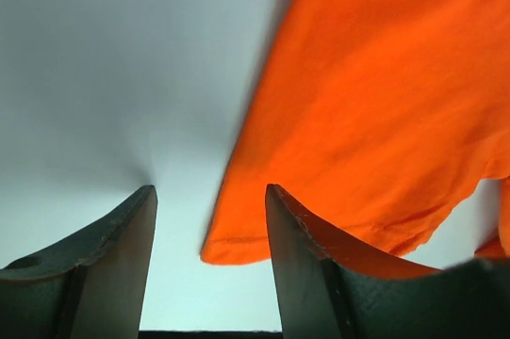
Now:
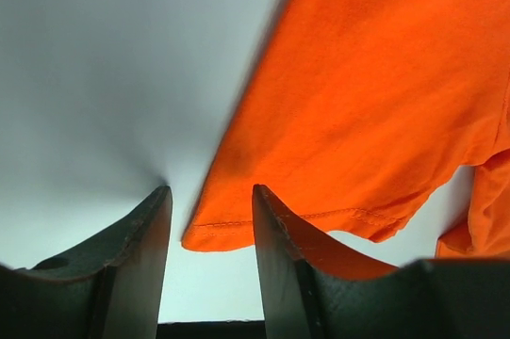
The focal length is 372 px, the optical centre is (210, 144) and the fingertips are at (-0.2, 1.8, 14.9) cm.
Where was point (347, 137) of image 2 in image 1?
[352, 158]
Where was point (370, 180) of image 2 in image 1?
[384, 195]
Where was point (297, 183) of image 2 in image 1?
[308, 199]
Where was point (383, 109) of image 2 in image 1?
[386, 129]
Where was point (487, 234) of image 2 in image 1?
out of view
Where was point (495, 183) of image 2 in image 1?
out of view
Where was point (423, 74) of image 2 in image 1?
[424, 95]
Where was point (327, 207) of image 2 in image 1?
[341, 222]
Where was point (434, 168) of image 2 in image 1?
[450, 182]
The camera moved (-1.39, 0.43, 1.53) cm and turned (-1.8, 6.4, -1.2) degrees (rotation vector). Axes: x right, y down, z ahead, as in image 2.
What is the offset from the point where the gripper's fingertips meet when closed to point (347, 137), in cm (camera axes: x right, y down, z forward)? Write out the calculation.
Match in image 1: (352, 158)
Lens distortion: small
With the camera's turn undone = (352, 158) rotated by (1.8, -6.4, 1.2) degrees = (306, 148)
Shift in x = 306 - 347 = -41 px
Pixels from centre = 306 - 210 = 96 px
Depth = (focal length * move right - pixels from centre * move ahead) / shift = (372 * (-1.39) - 96 * 1.53) / (-41) = (-517.08 - 146.88) / (-41) = -663.96 / (-41) = 16.2 cm
Right of the camera = (x - centre x) * depth / focal length = (347 - 210) * 16.2 / 372 = 6.0 cm
Down from the camera = (y - centre y) * depth / focal length = (137 - 144) * 16.2 / 372 = -0.3 cm
Offset = (right, down, depth) - fingertips = (6.0, -0.3, 16.2) - (-0.2, 1.8, 14.9) = (6.2, -2.1, 1.3) cm
Would the fingertips close on that exact spot? no
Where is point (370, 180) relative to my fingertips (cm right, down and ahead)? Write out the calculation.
Match in image 1: (384, 195)
Lens distortion: small
With the camera's turn undone = (384, 195) rotated by (1.8, -6.4, 1.2) degrees = (334, 184)
Shift in x = 334 - 370 = -36 px
Pixels from centre = 334 - 210 = 124 px
Depth = (focal length * move right - pixels from centre * move ahead) / shift = (372 * (-1.39) - 124 * 1.53) / (-36) = (-517.08 - 189.72) / (-36) = -706.8 / (-36) = 19.6 cm
Right of the camera ~ 8.6 cm
Down from the camera ~ 1.9 cm
Offset = (right, down, depth) - fingertips = (8.6, 1.9, 19.6) - (-0.2, 1.8, 14.9) = (8.8, 0.1, 4.7) cm
Would the fingertips close on that exact spot? no
